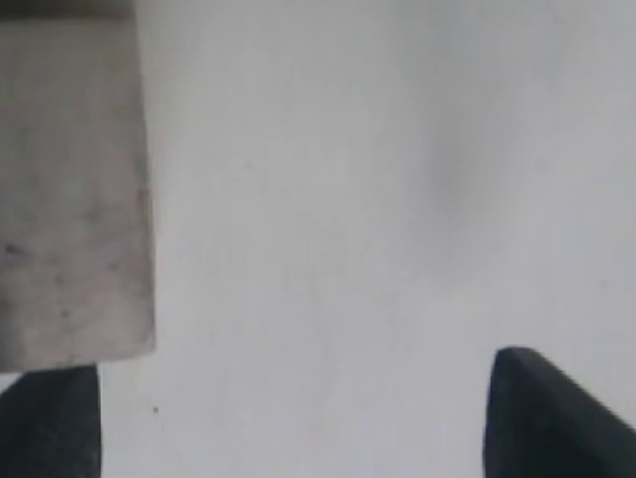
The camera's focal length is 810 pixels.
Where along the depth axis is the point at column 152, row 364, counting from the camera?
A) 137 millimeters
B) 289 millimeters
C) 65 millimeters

A) 137 millimeters

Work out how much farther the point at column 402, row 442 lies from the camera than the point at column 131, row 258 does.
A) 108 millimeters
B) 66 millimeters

B) 66 millimeters

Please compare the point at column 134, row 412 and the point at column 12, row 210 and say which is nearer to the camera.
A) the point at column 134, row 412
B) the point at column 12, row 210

B) the point at column 12, row 210

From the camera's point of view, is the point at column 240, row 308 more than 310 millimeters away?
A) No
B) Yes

A) No

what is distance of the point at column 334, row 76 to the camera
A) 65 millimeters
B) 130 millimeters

B) 130 millimeters

